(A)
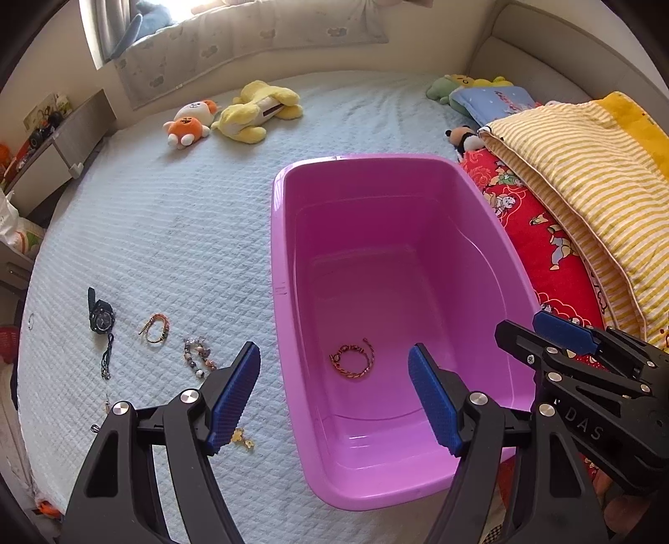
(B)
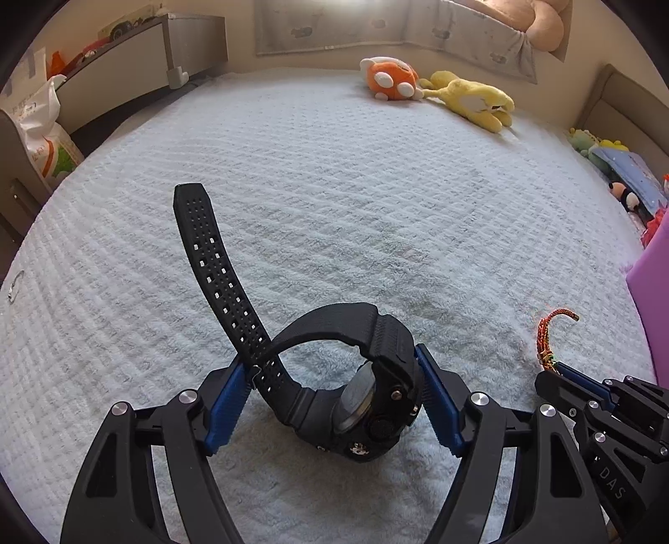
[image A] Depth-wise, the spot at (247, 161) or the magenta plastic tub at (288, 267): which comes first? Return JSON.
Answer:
{"answer": "magenta plastic tub at (288, 267)"}
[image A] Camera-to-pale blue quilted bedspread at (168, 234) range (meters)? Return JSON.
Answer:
{"answer_m": 0.456}
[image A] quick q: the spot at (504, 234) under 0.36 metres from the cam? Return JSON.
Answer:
{"answer": true}
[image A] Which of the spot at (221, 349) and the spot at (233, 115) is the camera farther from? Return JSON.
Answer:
{"answer": "spot at (233, 115)"}
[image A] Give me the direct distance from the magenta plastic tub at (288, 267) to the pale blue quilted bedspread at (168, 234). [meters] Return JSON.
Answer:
{"answer_m": 0.397}
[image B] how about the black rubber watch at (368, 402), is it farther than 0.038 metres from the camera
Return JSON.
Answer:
{"answer": true}
